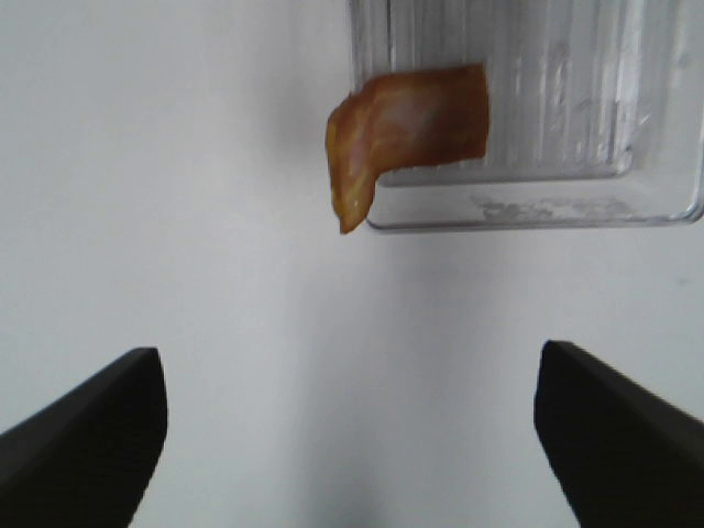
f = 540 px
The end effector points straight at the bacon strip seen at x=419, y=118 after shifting 33 mm right and 37 mm up.
